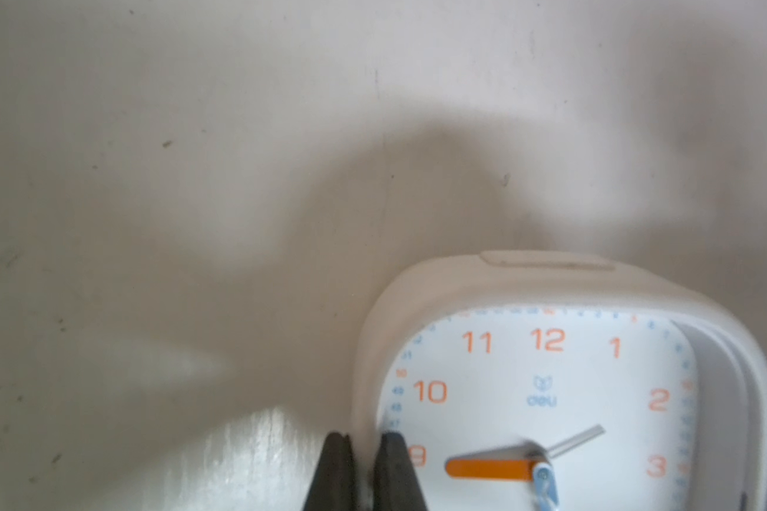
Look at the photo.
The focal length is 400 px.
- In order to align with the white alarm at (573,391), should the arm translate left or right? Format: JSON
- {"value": "right"}
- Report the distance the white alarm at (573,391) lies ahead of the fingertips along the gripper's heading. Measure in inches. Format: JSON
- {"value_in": 0.7}
